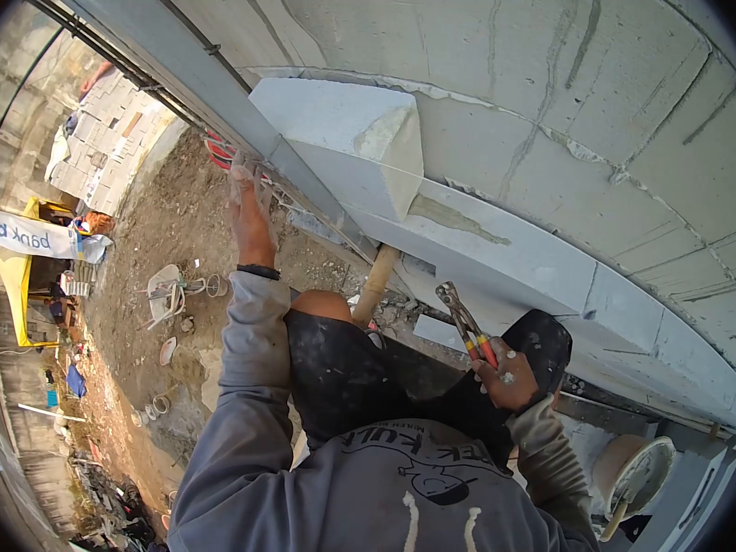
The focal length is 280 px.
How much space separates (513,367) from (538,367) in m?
0.138

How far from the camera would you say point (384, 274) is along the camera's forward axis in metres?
0.814

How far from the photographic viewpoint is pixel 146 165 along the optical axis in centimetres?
453.9

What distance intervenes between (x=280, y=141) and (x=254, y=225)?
104mm

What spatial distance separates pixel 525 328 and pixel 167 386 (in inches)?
184.16

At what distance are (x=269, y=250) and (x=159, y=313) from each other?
3.797 metres

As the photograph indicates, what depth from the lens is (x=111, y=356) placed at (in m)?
3.663

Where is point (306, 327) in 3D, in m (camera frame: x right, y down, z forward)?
(-0.080, 0.068, 0.361)

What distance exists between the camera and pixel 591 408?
2.047 meters

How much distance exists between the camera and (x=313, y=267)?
10.076 feet

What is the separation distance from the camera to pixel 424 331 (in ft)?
8.214

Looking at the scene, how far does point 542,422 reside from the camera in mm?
281

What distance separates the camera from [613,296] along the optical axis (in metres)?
0.352

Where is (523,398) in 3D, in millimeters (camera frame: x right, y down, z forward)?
(207, 163, 311)

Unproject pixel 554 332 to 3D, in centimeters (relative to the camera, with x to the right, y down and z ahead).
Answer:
(35.1, 10.9, 44.1)

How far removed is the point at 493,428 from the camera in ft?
1.342

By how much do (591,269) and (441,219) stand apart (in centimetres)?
28.1

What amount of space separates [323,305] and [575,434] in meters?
0.780
